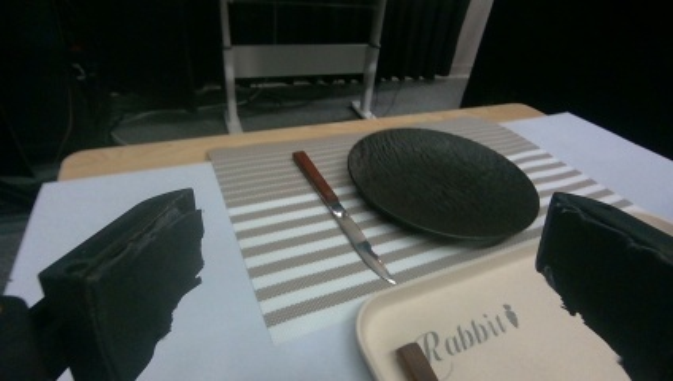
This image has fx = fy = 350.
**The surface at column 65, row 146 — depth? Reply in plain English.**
I'd say 119.7 cm.

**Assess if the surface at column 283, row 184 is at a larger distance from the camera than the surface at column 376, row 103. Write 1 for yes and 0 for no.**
0

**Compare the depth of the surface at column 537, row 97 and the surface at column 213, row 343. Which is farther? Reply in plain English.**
The farther one is the surface at column 537, row 97.

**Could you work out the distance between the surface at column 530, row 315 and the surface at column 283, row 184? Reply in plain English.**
They're about 25.7 cm apart.

